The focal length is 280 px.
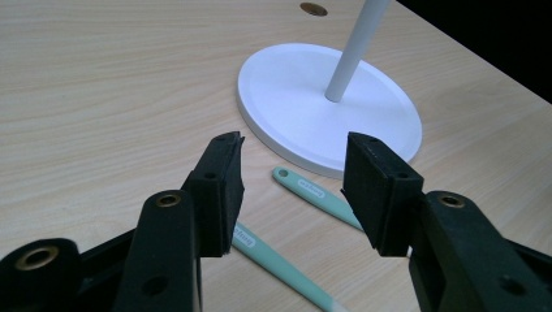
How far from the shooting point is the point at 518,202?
28.9 centimetres

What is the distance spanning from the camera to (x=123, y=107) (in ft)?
0.827

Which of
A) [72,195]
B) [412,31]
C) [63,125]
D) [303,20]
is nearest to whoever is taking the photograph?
[72,195]

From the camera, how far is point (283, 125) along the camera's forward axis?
26.5 cm

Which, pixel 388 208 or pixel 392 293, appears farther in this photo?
pixel 392 293

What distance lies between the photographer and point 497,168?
0.317 meters

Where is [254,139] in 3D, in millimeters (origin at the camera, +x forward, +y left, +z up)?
(262, 20, 15)

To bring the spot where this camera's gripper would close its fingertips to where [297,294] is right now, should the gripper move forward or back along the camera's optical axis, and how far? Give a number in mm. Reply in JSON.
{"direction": "forward", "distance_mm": 71}

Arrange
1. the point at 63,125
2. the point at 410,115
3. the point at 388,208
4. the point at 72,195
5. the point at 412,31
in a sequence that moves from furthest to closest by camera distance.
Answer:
1. the point at 412,31
2. the point at 410,115
3. the point at 63,125
4. the point at 72,195
5. the point at 388,208

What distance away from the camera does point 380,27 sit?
49.7 centimetres

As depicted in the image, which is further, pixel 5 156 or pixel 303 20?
pixel 303 20

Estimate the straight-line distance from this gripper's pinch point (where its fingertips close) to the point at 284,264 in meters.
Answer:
0.100

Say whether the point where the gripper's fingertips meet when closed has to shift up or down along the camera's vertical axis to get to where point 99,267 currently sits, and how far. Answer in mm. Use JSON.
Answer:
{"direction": "down", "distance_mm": 19}

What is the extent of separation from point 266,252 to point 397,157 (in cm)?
12.8

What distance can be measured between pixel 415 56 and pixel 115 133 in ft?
1.463

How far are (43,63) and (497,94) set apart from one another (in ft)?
1.934

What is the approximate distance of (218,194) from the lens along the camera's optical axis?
7.9 cm

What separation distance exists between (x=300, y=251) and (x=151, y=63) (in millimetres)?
244

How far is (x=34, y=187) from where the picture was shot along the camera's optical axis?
19.1cm

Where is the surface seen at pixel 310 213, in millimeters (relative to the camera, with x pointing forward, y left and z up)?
(225, -27, -46)

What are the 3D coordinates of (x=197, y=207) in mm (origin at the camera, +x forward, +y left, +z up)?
(80, 22, -15)

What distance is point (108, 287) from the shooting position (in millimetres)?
64

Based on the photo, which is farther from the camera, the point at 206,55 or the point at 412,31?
the point at 412,31

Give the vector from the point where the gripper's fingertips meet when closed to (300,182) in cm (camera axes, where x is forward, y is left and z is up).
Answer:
(11.8, -1.0, -1.4)

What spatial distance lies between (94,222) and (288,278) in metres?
0.133

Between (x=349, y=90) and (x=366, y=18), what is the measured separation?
0.310ft

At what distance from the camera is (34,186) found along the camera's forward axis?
19.1 cm
